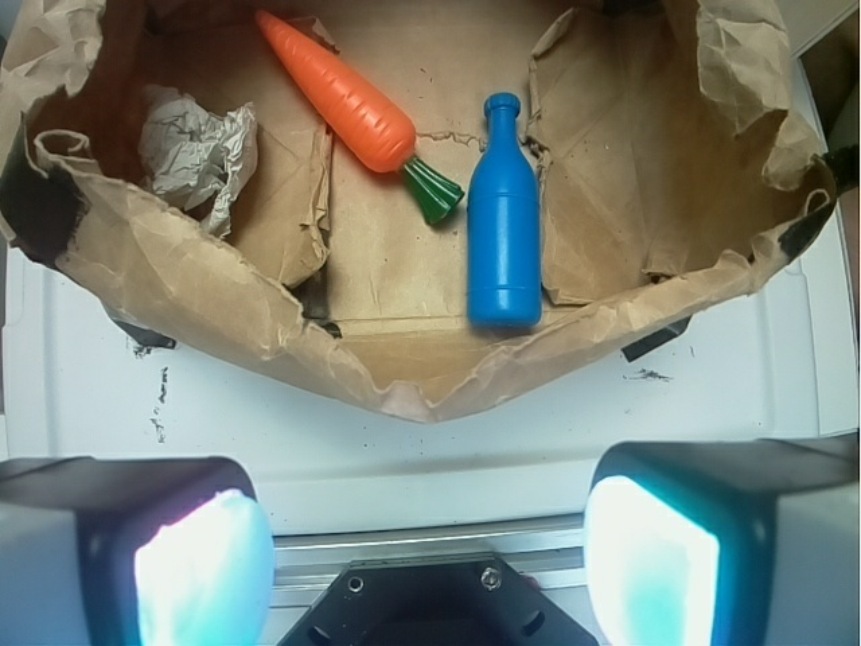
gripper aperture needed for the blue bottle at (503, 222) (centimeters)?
3.2 centimeters.
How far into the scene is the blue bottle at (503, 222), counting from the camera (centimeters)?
19.1 centimeters.
